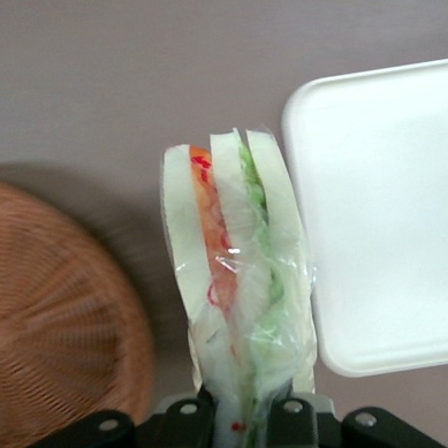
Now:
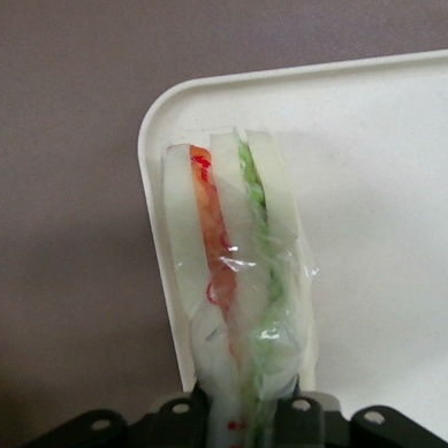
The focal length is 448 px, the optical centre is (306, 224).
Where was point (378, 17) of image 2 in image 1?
[429, 34]
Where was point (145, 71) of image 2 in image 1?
[283, 73]
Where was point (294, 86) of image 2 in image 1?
[376, 80]
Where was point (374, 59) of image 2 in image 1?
[427, 61]
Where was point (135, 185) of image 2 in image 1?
hidden
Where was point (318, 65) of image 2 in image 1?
[391, 65]
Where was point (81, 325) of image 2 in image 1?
hidden
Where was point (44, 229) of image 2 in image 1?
hidden
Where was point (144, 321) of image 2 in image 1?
hidden
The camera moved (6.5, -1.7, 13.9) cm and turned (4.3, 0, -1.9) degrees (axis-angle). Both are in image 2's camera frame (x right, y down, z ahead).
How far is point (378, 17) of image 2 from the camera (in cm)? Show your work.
In image 1: (429, 34)
Lens distortion: small
Without the rotation = (429, 34) rotated by (-4.3, 0, 1.9) degrees = (431, 77)
Parallax in y = 77 - 17 = 60 px
Pixels from centre = 77 - 224 = -147 px
Depth = (focal length * move down - pixels from centre * move ahead) / parallax = (448 * (-1.7) - (-147) * 13.9) / 60 = (-761.6 - (-2043.3)) / 60 = 1281.7 / 60 = 21.4 cm
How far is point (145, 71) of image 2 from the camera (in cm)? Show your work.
In image 1: (283, 73)
Lens distortion: small
Without the rotation = (283, 73) rotated by (-4.3, 0, 1.9) degrees = (288, 109)
Parallax in x = 288 - 145 = 143 px
Pixels from centre = 288 - 306 = -18 px
Depth = (focal length * move right - pixels from centre * move ahead) / parallax = (448 * 6.5 - (-18) * 13.9) / 143 = (2912 - (-250.2)) / 143 = 3162.2 / 143 = 22.1 cm
